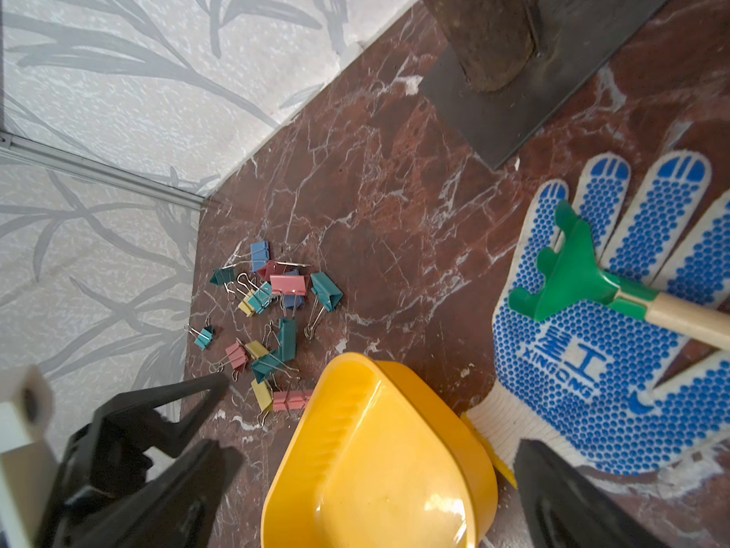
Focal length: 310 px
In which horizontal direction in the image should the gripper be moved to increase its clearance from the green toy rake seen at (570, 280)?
left
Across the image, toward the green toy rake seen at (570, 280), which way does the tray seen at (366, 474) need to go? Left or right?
right
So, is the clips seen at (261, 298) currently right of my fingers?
no
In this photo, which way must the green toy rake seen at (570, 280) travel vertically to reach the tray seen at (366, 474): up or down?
down
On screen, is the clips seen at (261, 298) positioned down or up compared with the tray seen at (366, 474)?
up
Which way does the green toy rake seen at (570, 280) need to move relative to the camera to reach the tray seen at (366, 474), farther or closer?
farther
